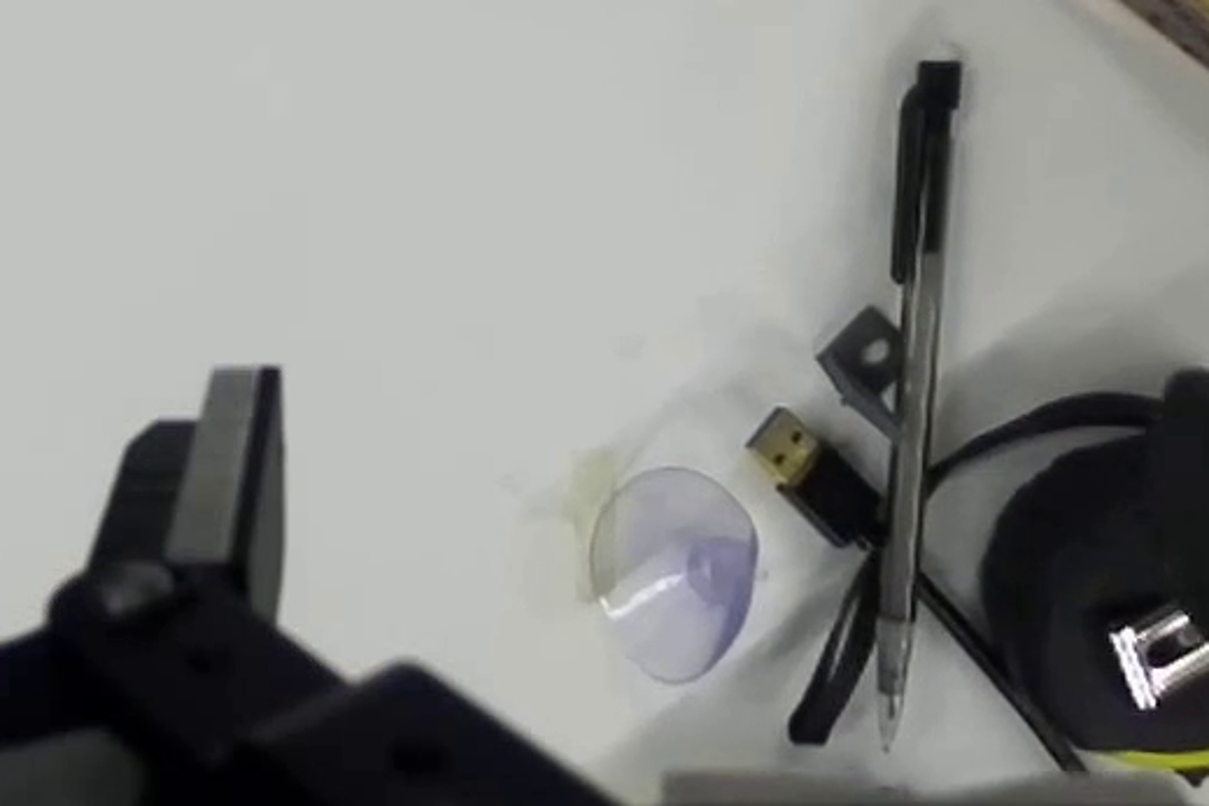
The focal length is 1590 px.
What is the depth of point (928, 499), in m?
0.34
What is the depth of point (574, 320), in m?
0.34
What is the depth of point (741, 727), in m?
0.37
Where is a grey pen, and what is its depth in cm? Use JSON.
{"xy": [932, 99], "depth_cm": 32.1}
